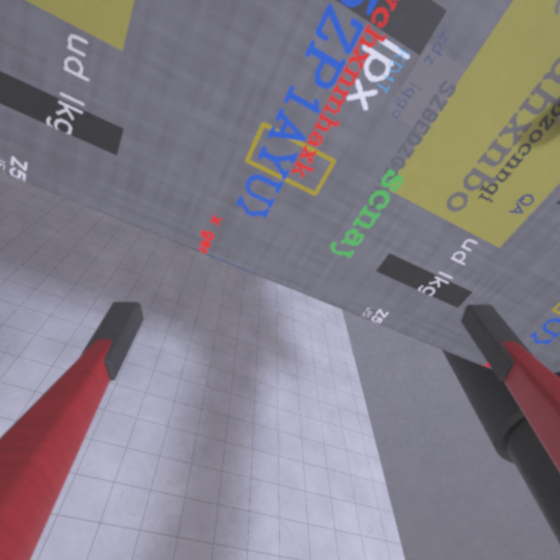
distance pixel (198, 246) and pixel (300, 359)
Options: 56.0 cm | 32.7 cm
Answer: 56.0 cm
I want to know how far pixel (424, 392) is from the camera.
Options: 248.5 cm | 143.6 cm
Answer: 143.6 cm
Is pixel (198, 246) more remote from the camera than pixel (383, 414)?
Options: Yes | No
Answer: No
